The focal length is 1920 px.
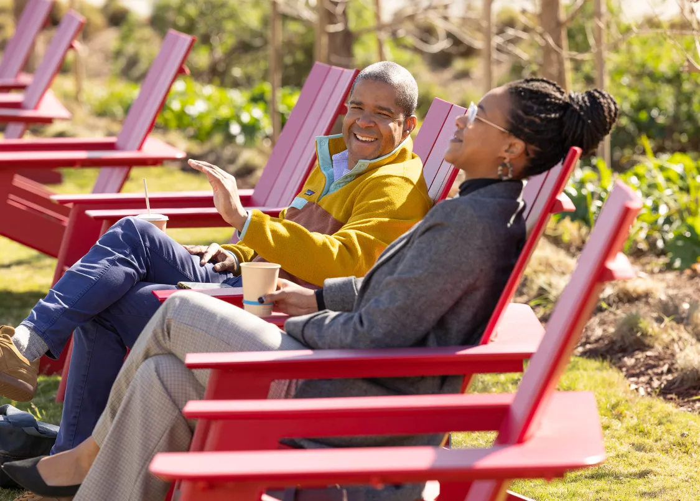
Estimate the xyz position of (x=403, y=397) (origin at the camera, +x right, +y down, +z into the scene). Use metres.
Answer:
(0.10, 0.28, 3.66)

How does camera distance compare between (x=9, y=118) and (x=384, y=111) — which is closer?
(x=384, y=111)

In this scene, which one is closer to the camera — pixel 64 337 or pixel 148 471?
pixel 148 471

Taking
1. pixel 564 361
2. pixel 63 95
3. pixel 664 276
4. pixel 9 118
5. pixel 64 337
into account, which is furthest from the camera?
pixel 63 95

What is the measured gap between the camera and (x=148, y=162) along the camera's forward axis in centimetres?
961

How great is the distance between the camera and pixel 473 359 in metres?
4.18

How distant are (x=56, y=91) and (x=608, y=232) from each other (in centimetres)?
2207

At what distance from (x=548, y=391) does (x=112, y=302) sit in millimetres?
2292

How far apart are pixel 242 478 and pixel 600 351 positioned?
5.41m

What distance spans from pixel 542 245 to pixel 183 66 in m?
2.33

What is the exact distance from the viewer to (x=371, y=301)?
4.33 meters

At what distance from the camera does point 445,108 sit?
7.00 m

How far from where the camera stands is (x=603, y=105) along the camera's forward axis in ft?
14.1

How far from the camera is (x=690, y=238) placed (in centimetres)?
973

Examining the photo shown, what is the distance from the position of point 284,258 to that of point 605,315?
3571 mm

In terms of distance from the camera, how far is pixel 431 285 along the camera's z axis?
4215mm

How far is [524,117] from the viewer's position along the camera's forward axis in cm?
443

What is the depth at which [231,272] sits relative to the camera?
635cm

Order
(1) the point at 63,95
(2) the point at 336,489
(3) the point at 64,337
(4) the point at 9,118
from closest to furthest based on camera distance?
(2) the point at 336,489 → (3) the point at 64,337 → (4) the point at 9,118 → (1) the point at 63,95

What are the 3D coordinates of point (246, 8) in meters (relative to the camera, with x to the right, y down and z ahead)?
(-1.68, -3.94, 31.25)

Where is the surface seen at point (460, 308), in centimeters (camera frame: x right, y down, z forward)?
(25, 13, 438)

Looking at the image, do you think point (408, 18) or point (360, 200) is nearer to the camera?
point (360, 200)

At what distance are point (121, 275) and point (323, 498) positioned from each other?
5.30 ft
